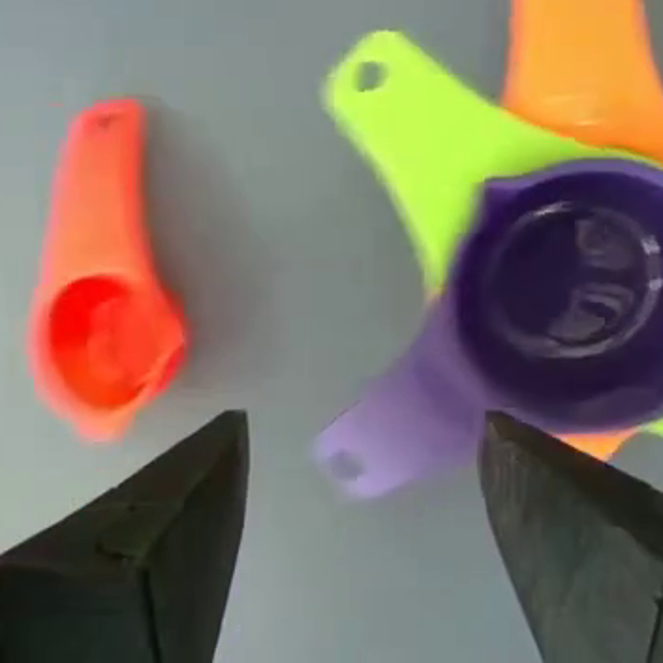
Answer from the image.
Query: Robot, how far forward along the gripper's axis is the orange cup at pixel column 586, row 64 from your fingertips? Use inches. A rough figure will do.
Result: approx. 4 inches
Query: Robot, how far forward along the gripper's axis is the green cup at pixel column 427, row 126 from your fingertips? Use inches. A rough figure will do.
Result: approx. 4 inches
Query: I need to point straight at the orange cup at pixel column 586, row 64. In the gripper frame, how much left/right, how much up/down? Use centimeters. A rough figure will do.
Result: 7 centimeters to the right and 7 centimeters up
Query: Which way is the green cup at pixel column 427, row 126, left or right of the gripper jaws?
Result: right
